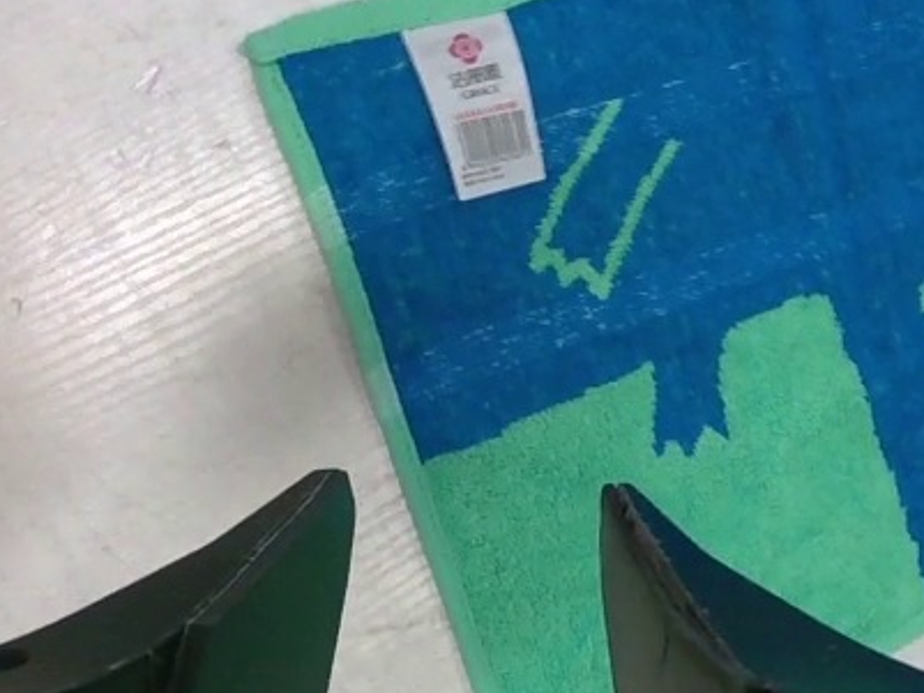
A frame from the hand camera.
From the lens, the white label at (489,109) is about 26.0 centimeters away.
